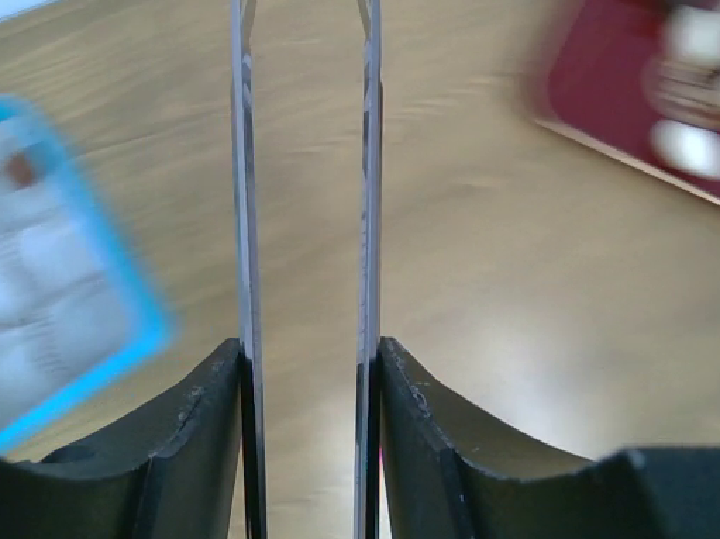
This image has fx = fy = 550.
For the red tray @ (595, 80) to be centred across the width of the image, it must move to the left.
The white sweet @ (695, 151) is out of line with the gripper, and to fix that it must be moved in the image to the left.
